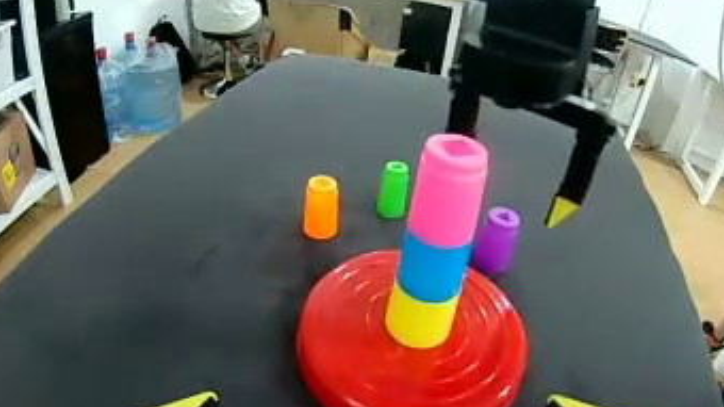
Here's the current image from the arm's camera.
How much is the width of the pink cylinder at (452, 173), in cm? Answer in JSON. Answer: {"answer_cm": 3.6}
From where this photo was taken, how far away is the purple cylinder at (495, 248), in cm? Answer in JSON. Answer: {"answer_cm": 39.6}
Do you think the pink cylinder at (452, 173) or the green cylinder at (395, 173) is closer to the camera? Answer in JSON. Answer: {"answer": "pink cylinder"}
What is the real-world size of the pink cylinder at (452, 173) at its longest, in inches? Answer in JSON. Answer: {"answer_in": 2.5}
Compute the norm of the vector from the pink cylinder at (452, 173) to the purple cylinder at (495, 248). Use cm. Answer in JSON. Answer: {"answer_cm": 18.5}
